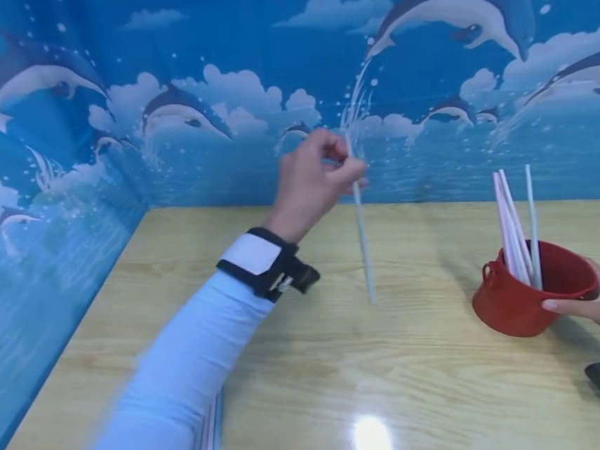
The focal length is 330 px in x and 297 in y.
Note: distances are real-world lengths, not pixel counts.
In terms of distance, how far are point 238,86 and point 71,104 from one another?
0.256 m

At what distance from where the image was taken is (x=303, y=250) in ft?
1.960

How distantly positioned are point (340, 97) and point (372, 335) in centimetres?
38.3

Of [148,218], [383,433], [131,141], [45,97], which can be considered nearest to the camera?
[383,433]

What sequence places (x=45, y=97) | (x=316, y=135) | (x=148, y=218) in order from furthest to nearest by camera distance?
1. (x=148, y=218)
2. (x=45, y=97)
3. (x=316, y=135)

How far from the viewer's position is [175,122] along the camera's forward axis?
0.543 m

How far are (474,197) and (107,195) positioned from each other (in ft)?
2.285

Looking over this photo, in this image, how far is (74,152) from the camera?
19.87 inches

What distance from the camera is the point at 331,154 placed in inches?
13.61

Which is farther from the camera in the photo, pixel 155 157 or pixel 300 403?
pixel 155 157

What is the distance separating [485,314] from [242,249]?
0.385 metres

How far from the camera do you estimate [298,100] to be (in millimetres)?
503

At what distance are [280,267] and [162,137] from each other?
1.368 ft

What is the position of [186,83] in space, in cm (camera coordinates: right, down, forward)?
(-16.9, -23.3, 48.6)

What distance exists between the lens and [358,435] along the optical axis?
1.254 feet

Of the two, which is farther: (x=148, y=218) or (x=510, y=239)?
(x=148, y=218)

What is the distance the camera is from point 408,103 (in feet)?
1.678

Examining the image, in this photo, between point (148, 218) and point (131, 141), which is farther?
point (148, 218)

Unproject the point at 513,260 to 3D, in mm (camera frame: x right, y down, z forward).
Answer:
(271, 50, 456)

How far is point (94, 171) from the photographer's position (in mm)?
545

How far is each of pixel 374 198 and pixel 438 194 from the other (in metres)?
0.118

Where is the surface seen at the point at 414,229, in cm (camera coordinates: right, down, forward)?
(20.8, 1.0, 63.5)

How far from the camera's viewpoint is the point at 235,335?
0.272 m
